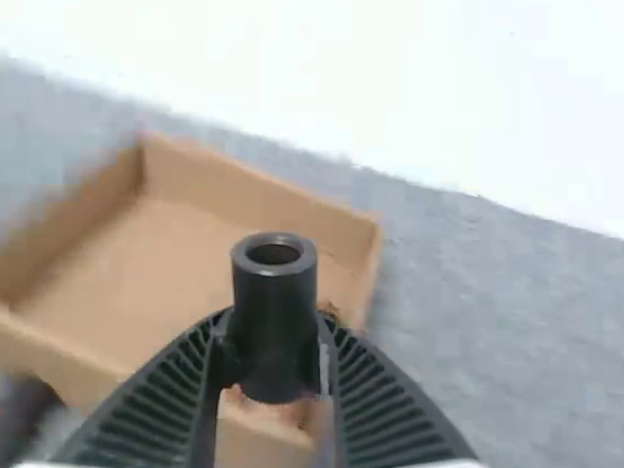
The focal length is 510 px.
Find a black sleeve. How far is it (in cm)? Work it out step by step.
Position in the image: (273, 308)
Opposite edges: (268, 231), (273, 404)
Size in pixels = sqrt((273 - 268)**2 + (404 - 231)**2) = 173 px
True size ~ 3.8 cm
Depth = focal length * true size / size in pixels = 510 * 3.8 / 173 = 11.2 cm
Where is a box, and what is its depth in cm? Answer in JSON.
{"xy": [264, 194], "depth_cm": 30.4}
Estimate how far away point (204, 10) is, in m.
0.383
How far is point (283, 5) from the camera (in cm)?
37.2
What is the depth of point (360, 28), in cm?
37.1
